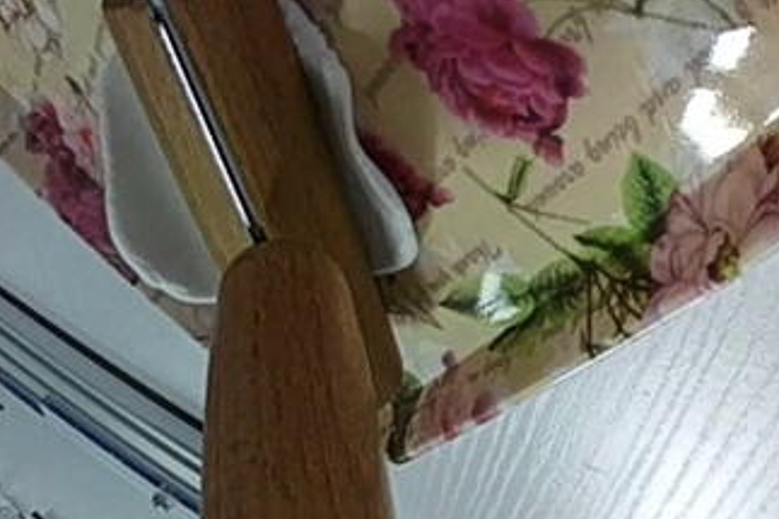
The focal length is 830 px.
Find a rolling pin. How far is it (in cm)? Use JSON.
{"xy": [225, 10], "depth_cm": 12.9}
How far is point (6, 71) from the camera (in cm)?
22.3
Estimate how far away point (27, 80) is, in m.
0.219
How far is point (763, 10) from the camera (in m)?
0.098
